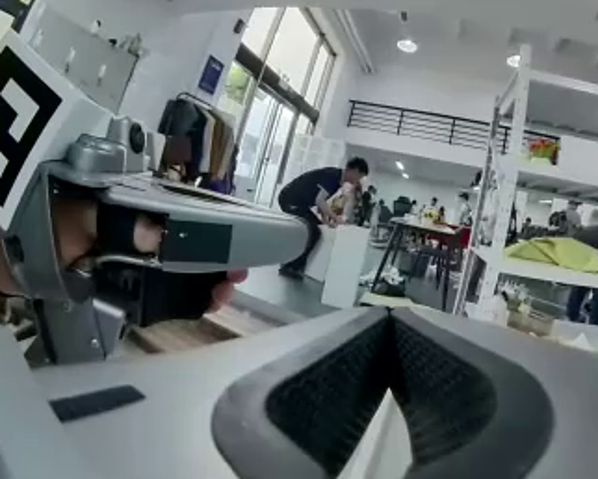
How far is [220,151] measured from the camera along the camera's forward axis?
138.68 inches

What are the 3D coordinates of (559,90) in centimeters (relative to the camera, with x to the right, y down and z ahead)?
(112.3, -62.6, 75.9)

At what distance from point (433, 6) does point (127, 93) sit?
9.283 ft

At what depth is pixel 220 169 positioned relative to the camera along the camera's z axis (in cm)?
362.6

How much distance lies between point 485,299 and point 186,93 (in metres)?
3.510

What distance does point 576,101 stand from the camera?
2.554ft

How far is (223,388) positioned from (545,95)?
61.16 inches

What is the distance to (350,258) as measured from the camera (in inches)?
86.63

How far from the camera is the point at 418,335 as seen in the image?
3.55 inches

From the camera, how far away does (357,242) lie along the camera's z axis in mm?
2147

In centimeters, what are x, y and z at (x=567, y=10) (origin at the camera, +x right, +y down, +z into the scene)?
(172.0, -149.9, 89.0)

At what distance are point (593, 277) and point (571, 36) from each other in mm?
1676

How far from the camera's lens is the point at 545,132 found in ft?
3.969

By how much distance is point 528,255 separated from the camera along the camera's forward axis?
101.6cm

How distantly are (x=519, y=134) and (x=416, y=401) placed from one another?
119.7 cm

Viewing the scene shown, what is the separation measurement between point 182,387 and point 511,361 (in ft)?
0.291

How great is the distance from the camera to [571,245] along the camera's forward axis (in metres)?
0.906

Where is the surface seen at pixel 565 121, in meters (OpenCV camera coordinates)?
(1.480, -0.617, 1.016)
